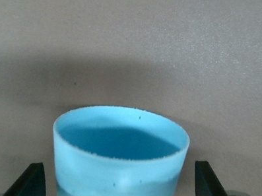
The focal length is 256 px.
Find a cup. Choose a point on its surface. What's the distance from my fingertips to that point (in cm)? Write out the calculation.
Where the fingertips would meet: pixel (120, 167), depth ≈ 16.4 cm
Cup: pixel (119, 179), depth ≈ 11.7 cm
Ahead = object depth − fingertip depth = 11.7 − 16.4 = -4.7 cm
Right of the fingertips ≈ 0.3 cm
Down from the fingertips ≈ -1.2 cm
Straight-line distance = √(ahead² + right² + down²) = √((-4.7)² + 0.3² + (-1.2)²) = 4.9 cm
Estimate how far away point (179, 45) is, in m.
0.173
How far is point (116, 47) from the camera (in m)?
0.173
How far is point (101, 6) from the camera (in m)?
0.171
